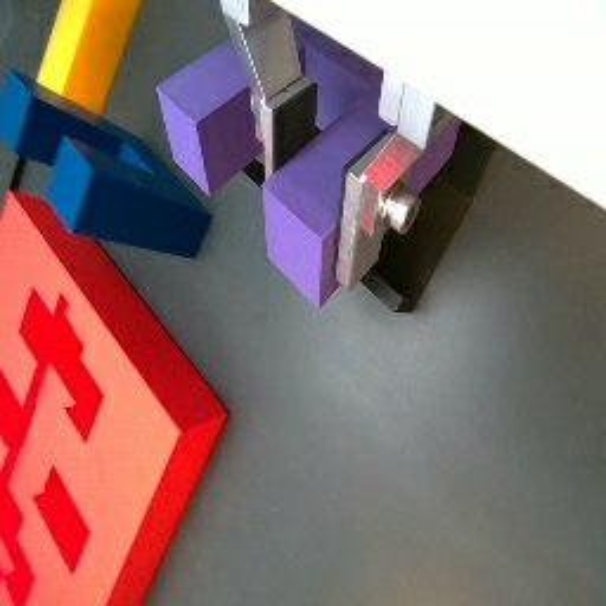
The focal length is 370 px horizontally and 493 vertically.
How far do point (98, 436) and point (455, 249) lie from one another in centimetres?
25.1

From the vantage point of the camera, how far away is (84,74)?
31.4cm

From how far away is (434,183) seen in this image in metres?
0.208

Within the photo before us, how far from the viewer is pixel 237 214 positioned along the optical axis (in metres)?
0.273

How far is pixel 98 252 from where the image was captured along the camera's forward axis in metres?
0.324

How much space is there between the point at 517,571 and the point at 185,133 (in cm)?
23.7

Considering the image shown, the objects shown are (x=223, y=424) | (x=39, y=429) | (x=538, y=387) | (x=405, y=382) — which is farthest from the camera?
(x=39, y=429)

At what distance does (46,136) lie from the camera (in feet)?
0.769

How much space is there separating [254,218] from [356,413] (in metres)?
0.123

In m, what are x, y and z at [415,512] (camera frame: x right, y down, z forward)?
(0.070, 0.091, 0.216)

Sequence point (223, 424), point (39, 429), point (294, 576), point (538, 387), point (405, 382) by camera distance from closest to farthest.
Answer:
point (538, 387)
point (405, 382)
point (294, 576)
point (223, 424)
point (39, 429)

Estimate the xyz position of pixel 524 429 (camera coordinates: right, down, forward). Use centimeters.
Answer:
(12.0, 4.9, 19.3)

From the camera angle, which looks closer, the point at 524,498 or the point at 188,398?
the point at 524,498

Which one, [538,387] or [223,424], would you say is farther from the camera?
[223,424]

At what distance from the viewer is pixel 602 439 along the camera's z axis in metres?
0.179

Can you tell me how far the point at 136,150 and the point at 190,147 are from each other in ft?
0.420

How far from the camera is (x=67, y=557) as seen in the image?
0.897 feet

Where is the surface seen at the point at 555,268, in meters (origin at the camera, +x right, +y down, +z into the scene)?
(0.133, -0.014, 0.189)

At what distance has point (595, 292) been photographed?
18.2cm

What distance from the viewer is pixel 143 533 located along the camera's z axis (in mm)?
249

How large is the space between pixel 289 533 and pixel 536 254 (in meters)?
0.197

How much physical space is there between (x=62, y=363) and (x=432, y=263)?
29.6 cm

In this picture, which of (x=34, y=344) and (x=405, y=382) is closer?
(x=405, y=382)
